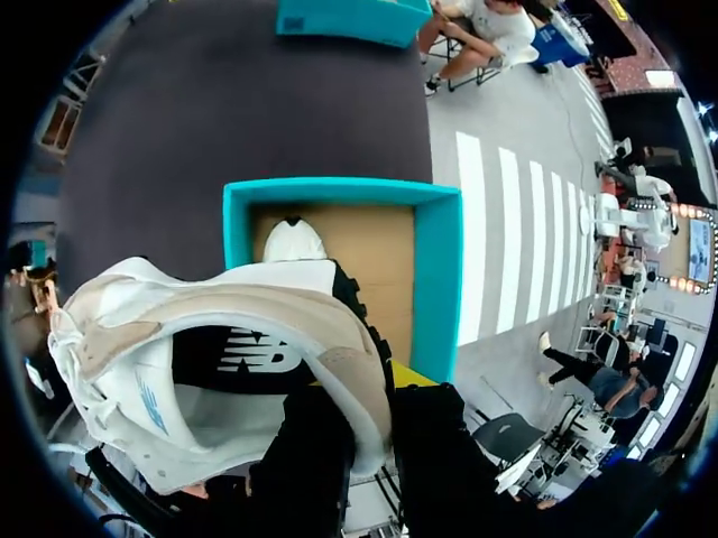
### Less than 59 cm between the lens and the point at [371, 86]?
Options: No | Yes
Yes

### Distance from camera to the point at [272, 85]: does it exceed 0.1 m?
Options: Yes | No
Yes

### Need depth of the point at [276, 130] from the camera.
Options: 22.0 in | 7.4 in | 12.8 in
12.8 in

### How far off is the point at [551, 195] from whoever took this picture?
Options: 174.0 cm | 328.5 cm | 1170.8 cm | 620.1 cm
174.0 cm

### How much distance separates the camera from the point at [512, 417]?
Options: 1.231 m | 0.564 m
1.231 m

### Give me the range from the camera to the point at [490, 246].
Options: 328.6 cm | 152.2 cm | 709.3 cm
152.2 cm

